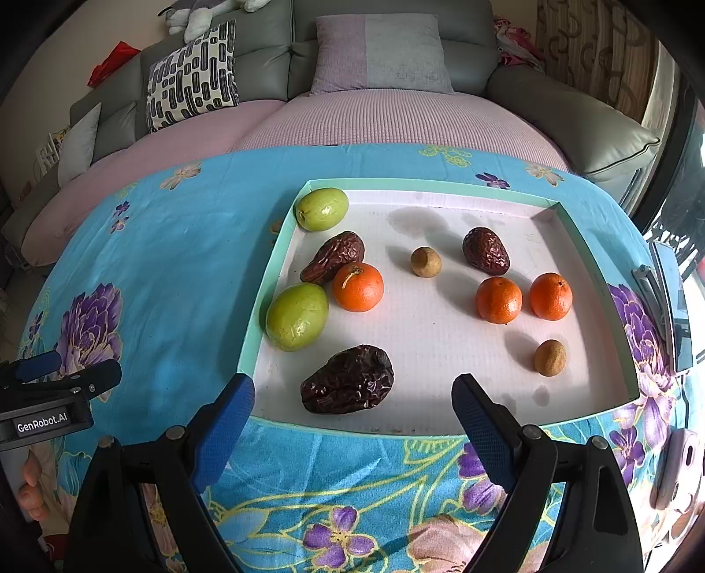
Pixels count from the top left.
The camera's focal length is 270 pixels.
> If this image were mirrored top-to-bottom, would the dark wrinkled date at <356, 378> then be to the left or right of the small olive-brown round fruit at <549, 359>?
left
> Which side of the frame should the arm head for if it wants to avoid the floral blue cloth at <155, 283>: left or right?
right
